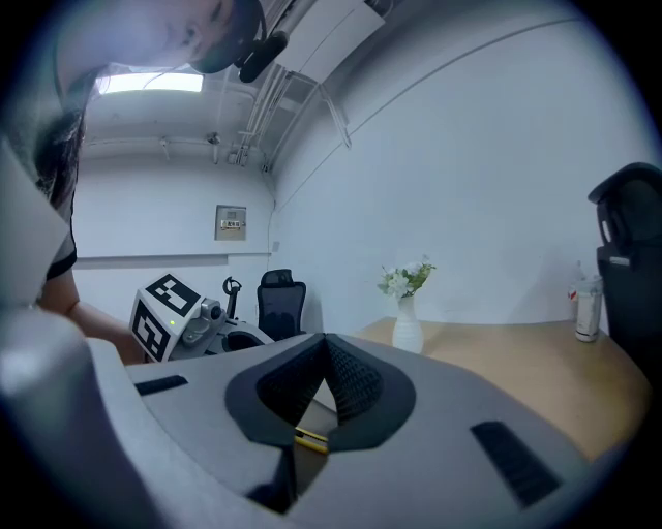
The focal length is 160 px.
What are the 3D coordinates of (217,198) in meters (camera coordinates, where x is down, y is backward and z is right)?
(-0.945, -2.013, -1.704)

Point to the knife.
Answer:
(307, 439)

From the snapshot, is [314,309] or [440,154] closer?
[440,154]

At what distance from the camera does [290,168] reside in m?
1.990

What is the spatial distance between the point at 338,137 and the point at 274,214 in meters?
1.654

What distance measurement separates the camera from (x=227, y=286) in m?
1.423

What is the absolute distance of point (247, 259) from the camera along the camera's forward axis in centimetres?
224.5

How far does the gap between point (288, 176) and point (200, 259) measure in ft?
5.749

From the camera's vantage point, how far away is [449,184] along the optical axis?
1.928 ft

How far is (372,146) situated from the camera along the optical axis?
91.9 centimetres

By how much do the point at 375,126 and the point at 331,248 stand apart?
101.2 centimetres

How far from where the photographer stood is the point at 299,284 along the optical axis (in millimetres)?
1432

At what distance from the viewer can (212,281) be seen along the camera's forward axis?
1.942 meters

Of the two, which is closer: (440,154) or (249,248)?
(440,154)

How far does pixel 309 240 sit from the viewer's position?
5.309 ft

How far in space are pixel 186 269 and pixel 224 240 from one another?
2.281ft

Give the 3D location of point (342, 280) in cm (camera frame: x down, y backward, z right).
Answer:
(16.4, -123.3, 11.6)

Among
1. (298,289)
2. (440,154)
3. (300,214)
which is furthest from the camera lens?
(300,214)
